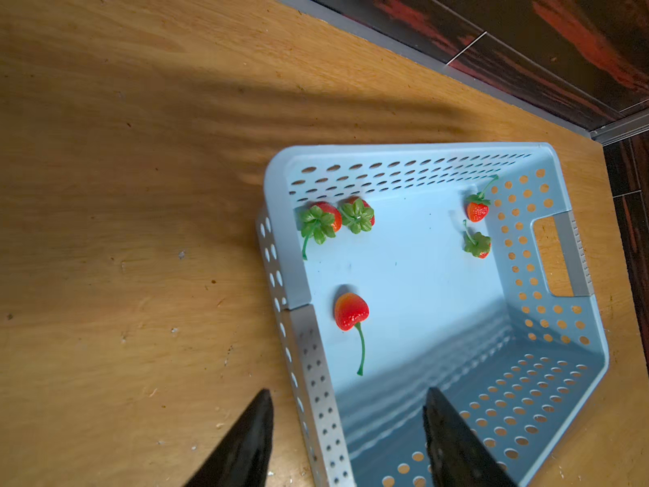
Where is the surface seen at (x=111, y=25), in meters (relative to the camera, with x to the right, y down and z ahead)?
(-0.132, -0.127, 0.178)

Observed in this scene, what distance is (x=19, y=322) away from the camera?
141mm

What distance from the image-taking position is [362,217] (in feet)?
0.725

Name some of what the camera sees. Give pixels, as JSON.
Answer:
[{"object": "basket", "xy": [408, 168]}]

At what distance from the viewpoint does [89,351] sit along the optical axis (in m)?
0.150

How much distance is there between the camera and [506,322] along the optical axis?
12.44 inches

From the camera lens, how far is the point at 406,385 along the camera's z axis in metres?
0.237

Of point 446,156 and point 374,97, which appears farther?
point 374,97

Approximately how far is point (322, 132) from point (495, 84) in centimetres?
35.3

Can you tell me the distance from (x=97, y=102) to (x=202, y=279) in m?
0.115

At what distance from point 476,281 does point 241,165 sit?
0.270 m

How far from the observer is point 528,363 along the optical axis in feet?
0.900

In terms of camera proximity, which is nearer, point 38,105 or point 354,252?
point 38,105

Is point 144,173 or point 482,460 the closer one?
point 482,460

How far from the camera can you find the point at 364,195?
232 millimetres

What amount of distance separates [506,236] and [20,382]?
403 millimetres

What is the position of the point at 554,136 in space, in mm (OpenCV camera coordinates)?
(415, -181, 468)

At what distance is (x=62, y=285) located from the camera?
0.490 ft
